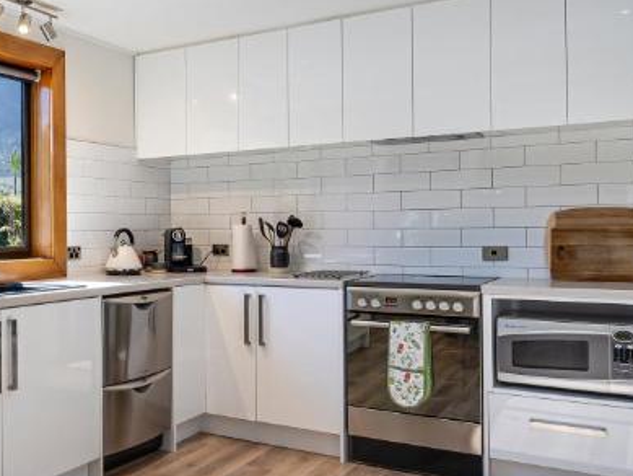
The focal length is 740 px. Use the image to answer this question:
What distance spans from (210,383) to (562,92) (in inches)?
85.8

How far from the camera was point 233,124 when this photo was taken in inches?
169

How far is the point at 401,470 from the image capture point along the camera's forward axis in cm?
367

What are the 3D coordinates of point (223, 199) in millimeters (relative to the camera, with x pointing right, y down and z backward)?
(-614, -243, -4707)

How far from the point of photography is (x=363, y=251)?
4395 millimetres

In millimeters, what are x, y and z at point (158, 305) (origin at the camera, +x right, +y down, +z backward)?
(-778, 330, -3522)

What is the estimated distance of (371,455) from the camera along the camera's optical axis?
12.2 feet

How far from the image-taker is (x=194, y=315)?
386 centimetres

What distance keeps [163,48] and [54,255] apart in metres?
1.50

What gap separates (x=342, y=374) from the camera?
3729mm

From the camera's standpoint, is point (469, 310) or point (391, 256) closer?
point (469, 310)

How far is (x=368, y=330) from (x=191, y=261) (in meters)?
1.36

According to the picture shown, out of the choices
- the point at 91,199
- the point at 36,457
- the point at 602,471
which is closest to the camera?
the point at 36,457

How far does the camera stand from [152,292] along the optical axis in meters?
3.49

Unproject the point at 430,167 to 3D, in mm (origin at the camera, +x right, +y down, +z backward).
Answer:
(561, -380, -4285)

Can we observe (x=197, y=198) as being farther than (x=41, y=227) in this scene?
Yes

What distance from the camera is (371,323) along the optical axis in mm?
3679

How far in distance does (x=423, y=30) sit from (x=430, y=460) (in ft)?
6.76

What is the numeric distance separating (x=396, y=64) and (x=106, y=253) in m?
1.89

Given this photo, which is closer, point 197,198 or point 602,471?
point 602,471

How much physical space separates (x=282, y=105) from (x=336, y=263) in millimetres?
969

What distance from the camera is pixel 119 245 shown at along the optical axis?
13.9 feet

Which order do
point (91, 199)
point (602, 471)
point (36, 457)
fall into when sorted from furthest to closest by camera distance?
1. point (91, 199)
2. point (602, 471)
3. point (36, 457)
